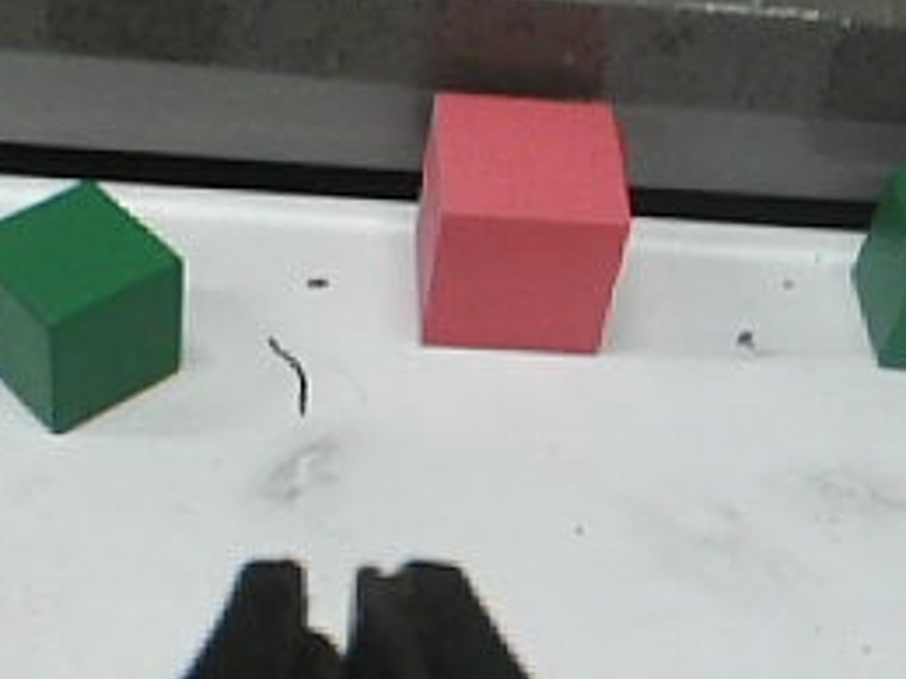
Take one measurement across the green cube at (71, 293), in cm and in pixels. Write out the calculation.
Physical size ≈ 6.3 cm
Opposite edges: (29, 208), (123, 396)
Size in the image = √((123 − 29)² + (396 − 208)²) = 210 px
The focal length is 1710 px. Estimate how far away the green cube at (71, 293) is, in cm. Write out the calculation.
Distance from the camera = focal length × physical size / size in the image = 1710 × 6.3 / 210 = 51.3 cm
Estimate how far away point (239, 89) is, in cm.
58.1
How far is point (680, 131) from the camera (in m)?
0.590
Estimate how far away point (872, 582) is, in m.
0.506
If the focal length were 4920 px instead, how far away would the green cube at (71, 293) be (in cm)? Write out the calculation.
Distance from the camera = focal length × physical size / size in the image = 4920 × 6.3 / 210 = 147.6 cm
